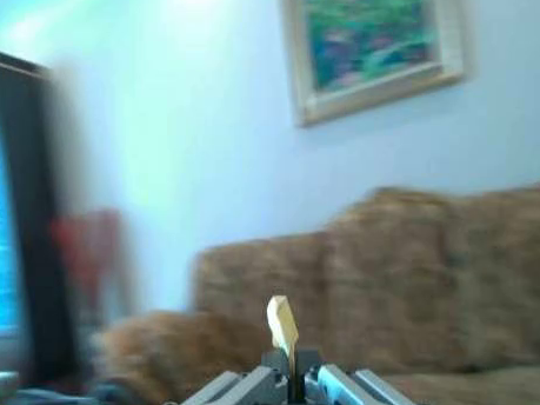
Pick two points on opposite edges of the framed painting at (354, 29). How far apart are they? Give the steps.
Actual size ≈ 82.5 cm
Endpoints: (286, 39), (459, 16)
Size in the image = √((459 − 286)² + (39 − 16)²) = 175 px
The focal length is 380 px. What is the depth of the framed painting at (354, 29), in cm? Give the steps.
Distance from the camera = focal length × actual size ÷ size in the image = 380 × 82.5 ÷ 175 = 179.1 cm
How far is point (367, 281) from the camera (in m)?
1.651
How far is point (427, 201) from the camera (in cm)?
165.1
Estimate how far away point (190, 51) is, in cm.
225.0
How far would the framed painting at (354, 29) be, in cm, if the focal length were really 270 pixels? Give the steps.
Distance from the camera = focal length × actual size ÷ size in the image = 270 × 82.5 ÷ 175 = 127.3 cm
